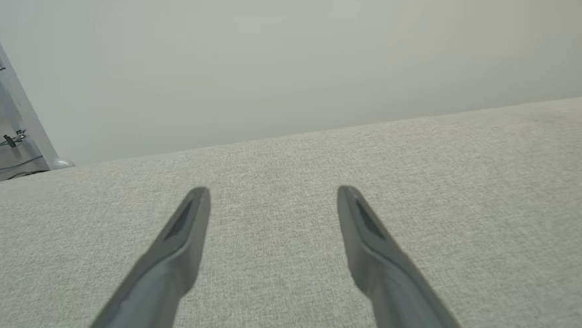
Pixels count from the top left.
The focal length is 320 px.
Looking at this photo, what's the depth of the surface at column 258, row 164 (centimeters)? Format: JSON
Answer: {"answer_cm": 30.2}
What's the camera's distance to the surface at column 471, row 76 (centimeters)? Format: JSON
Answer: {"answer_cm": 58.8}
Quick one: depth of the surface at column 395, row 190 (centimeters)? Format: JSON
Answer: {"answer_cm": 25.3}
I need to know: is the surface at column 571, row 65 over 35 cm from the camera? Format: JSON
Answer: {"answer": true}
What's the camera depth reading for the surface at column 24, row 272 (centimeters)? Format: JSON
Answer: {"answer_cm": 19.8}
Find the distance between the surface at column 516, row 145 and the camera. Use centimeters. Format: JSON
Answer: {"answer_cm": 30.5}
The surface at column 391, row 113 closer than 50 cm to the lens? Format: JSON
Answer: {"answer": false}
